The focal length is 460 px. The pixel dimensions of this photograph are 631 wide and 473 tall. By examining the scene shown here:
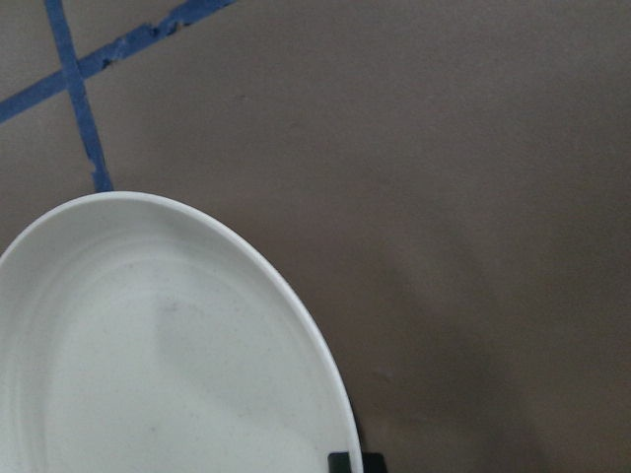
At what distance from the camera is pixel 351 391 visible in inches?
7.16

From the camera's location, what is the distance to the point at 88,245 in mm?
205

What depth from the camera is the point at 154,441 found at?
20.5 cm

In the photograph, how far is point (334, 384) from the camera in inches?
6.71

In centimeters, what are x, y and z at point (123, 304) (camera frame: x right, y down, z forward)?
(-9.0, 3.2, 21.1)

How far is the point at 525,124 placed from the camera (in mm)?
156

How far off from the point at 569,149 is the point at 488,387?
3.47 inches

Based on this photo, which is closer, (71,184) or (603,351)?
(603,351)

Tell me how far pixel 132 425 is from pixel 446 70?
0.663 ft

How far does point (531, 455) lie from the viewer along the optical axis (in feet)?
0.534

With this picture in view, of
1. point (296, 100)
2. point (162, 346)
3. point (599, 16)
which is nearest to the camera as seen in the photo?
point (599, 16)

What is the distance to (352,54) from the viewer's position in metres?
0.173

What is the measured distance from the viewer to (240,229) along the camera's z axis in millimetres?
193

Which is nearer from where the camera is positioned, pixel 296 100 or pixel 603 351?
pixel 603 351

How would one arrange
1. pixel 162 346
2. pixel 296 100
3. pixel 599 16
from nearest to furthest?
pixel 599 16 < pixel 296 100 < pixel 162 346

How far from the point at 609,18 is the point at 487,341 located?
0.115m

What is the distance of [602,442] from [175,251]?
0.176 metres

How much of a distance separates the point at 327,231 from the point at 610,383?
112mm

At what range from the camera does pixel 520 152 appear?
6.19 inches

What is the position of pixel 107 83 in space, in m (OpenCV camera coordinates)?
(-0.096, -0.070, 0.209)

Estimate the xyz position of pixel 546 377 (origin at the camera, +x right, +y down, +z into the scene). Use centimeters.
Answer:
(8.1, 5.0, 15.9)

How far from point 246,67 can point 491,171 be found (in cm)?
10.5

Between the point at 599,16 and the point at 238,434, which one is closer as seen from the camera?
the point at 599,16
